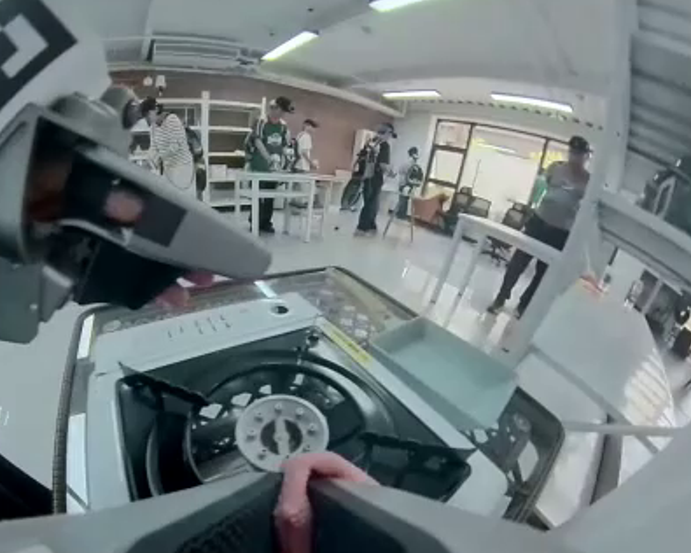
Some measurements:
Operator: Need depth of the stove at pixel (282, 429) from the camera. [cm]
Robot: The stove at pixel (282, 429) sits about 16.8 centimeters away.
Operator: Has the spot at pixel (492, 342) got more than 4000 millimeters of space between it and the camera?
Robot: No
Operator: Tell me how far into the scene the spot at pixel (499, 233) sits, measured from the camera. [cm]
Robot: I'd estimate 186.2 centimeters.
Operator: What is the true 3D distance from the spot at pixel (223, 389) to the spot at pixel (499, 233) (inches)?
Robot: Best guess: 83.2 inches.
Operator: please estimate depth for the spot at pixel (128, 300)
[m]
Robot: That's 0.134 meters.
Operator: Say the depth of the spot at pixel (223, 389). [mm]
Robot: About 179 millimeters.
